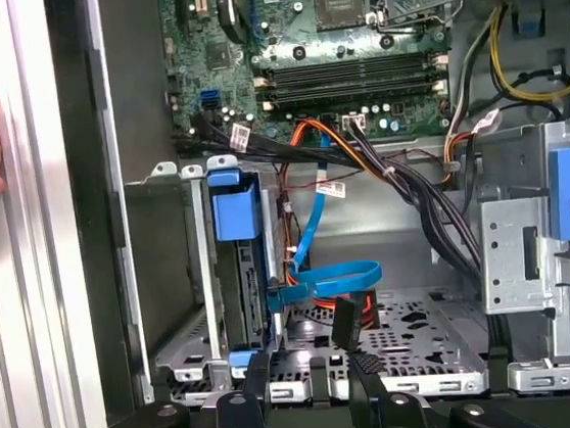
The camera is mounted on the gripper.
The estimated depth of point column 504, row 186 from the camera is 26 centimetres.
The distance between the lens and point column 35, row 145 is 41 centimetres.
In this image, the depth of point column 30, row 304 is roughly 43 centimetres.
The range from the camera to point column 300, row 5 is 35 centimetres.
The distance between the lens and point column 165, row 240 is 34 centimetres.
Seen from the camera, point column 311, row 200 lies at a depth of 38 centimetres.
